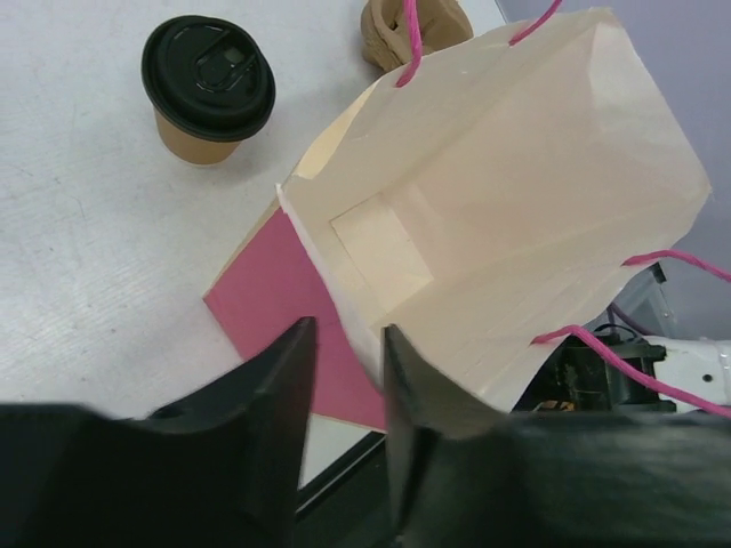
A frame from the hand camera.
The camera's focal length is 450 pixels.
- Can you tell how far point (619, 307) is from the camera? Reply in plain English.
- The depth is 61.2 centimeters.
- Which is more close to camera, point (720, 187) or point (305, 131)? Reply in plain English.
- point (305, 131)
- How far apart, point to point, are point (318, 35) and point (305, 131)? Reply in plain English.
- Looks like 10.9 centimeters.
- Which one is more in the foreground, point (318, 35) or point (171, 234)? Reply in plain English.
- Point (171, 234) sits closer.
- How far is point (27, 172) located from point (619, 307)? Reply in plain English.
- Roughly 67.5 centimeters in a straight line.
